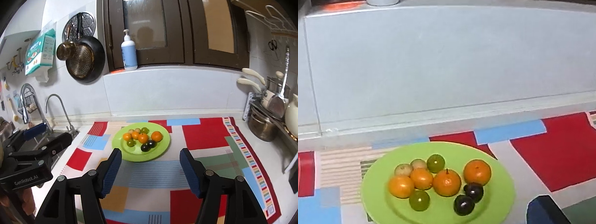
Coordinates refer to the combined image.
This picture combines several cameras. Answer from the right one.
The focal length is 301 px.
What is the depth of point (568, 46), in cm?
54.2
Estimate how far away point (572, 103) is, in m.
0.591
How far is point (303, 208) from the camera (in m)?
0.407
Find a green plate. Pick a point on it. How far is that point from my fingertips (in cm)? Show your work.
Where the fingertips would meet: at (410, 192), depth ≈ 13.1 cm
Green plate: at (493, 212), depth ≈ 37.5 cm
Ahead = object depth − fingertip depth = 37.5 − 13.1 = 24.4 cm
Right of the fingertips ≈ 11.0 cm
Down from the fingertips ≈ 9.6 cm
Distance = √(ahead² + right² + down²) = √(24.4² + 11.0² + 9.6²) = 28.4 cm
